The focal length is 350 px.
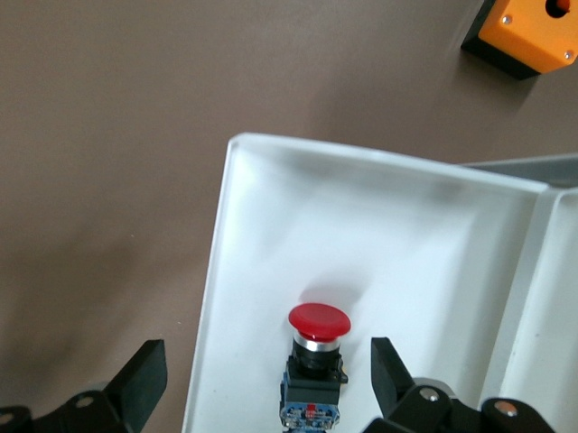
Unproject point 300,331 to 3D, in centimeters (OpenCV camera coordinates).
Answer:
(0.5, 6.6, 20.2)

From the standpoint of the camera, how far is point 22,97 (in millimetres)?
349

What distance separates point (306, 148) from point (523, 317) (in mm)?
165

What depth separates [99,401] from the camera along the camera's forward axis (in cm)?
10.3

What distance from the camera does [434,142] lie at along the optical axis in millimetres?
371

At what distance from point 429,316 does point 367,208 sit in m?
0.086

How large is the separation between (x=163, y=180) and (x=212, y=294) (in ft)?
0.616

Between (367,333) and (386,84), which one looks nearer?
(367,333)

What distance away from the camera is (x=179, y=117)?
0.359m

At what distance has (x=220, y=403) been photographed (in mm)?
238

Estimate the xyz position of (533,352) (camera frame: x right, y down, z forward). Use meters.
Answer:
(0.145, 0.081, 0.208)

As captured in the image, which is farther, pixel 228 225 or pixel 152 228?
pixel 152 228

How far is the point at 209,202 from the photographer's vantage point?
0.373m

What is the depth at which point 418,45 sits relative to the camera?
0.356m

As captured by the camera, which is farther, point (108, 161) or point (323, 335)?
point (108, 161)

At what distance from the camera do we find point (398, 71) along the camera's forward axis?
35.9cm

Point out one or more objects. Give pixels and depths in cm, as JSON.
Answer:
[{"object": "button", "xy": [316, 366], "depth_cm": 20.3}]

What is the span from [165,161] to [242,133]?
0.086m
